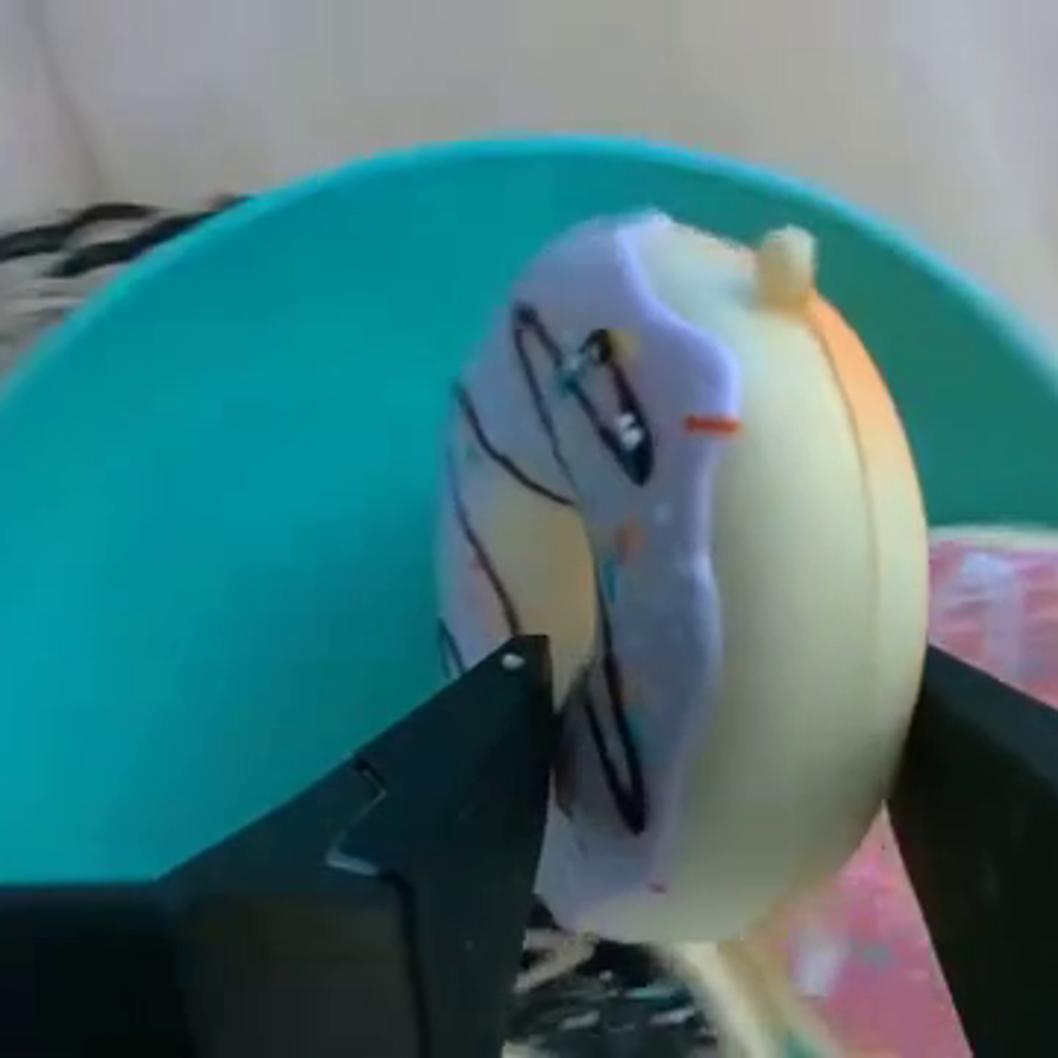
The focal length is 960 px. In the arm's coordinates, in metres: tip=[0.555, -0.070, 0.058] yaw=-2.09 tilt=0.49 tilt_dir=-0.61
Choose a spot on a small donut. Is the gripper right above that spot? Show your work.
Small donut: at (683, 524)
Spot straight below the gripper: (733, 683)
Offset right in the picture ≈ -0.008 m
Offset up in the picture ≈ 0.015 m
Picture right, in the arm's axes = (cos(yaw), sin(yaw)) = (cos(-2.09), sin(-2.09)) = (-0.496, -0.868)
Picture up, in the arm's axes = (-sin(yaw), cos(yaw)) = (0.868, -0.496)
Move = offset right * picture right + offset up * picture up = -0.008 * (-0.496, -0.868) + 0.015 * (0.868, -0.496) = (0.017, 0.000) m
Goal = tip + move = (0.555, -0.070) + (0.017, 0.000) = (0.572, -0.070) m
Length of the move = sqrt(0.017^2 + 0.000^2) = 0.017 m
Lined up (within 0.02 m)? 0.017 < 0.02, so yes
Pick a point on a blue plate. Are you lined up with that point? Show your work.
Blue plate: at (139, 645)
Spot straight below the gripper: (733, 683)
Offset right in the picture ≈ -0.090 m
Offset up in the picture ≈ 0.005 m
Picture right, in the arm's axes = (cos(yaw), sin(yaw)) = (cos(-2.09), sin(-2.09)) = (-0.496, -0.868)
Picture up, in the arm's axes = (-sin(yaw), cos(yaw)) = (0.868, -0.496)
Move = offset right * picture right + offset up * picture up = -0.090 * (-0.496, -0.868) + 0.005 * (0.868, -0.496) = (0.049, 0.076) m
Goal = tip + move = (0.555, -0.070) + (0.049, 0.076) = (0.604, 0.006) m
Length of the move = sqrt(0.049^2 + 0.076^2) = 0.090 m
Lined up (within 0.02 m)? 0.090 >= 0.02, so no
